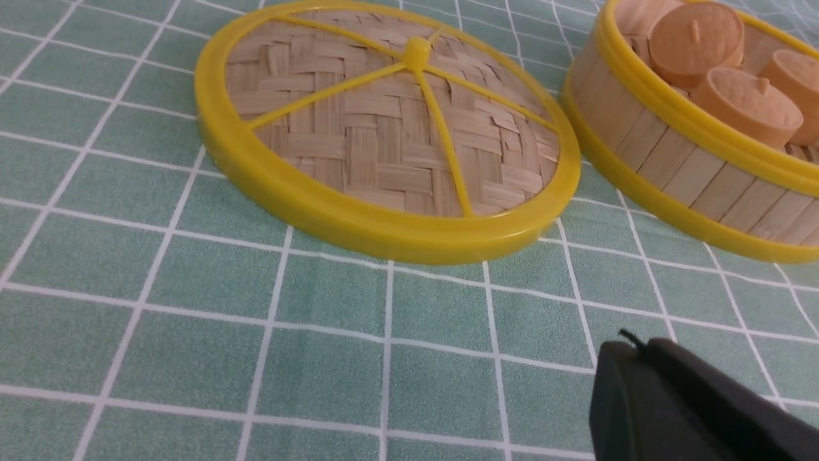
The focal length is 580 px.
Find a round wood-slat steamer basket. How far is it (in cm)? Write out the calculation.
Location: (729, 187)
Endpoints: (594, 25), (797, 262)
Size in pixels = √((797 − 594)² + (262 − 25)²) = 312 px
Actual size ≈ 19.1 cm
Depth = focal length × actual size ÷ size in pixels = 580 × 19.1 ÷ 312 = 35.5 cm
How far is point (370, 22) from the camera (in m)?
0.358
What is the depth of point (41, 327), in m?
0.200
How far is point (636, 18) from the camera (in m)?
0.437
